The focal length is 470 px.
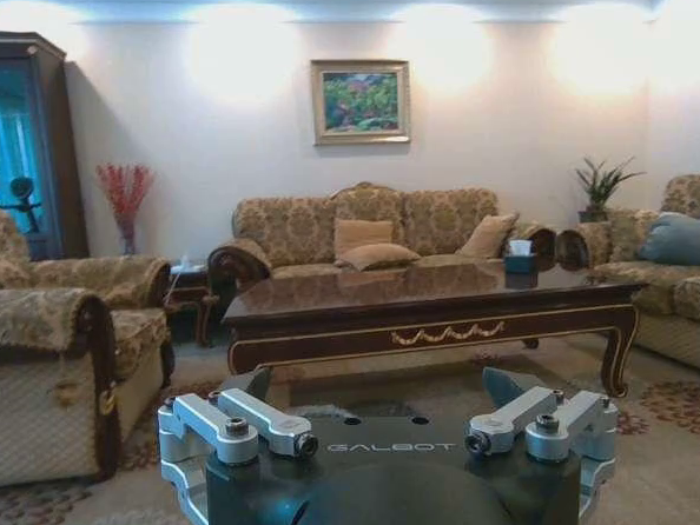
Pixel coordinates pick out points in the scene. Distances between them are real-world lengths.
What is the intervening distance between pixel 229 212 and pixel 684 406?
3194mm

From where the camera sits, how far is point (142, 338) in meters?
1.855

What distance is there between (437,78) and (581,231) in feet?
6.081

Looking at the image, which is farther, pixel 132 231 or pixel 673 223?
pixel 132 231

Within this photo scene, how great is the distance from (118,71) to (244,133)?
103.8 centimetres

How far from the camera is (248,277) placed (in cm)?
294.9

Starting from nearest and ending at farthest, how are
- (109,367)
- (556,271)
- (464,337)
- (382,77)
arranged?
(109,367) < (464,337) < (556,271) < (382,77)

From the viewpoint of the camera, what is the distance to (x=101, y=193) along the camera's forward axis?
365.3 cm

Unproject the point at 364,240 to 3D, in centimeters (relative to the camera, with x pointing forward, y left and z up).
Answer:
(353.3, -11.8, 15.8)

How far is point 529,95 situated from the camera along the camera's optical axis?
4065 millimetres

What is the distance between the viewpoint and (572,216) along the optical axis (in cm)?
419.1

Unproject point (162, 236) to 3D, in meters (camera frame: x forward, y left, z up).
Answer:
(3.745, 1.496, 0.208)

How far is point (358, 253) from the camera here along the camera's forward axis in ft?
10.343

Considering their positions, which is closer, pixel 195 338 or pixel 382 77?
pixel 195 338

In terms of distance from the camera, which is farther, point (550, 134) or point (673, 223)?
point (550, 134)

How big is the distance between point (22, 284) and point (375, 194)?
244.9cm

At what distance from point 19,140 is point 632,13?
503.4 cm

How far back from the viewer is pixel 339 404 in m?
2.103

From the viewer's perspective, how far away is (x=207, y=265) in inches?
115.07

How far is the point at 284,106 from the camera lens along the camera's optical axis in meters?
3.790

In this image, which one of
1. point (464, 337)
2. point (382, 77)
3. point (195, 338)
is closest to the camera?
point (464, 337)

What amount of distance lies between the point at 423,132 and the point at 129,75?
237.1cm

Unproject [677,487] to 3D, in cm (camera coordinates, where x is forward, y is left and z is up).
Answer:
(137.6, -98.6, -68.1)
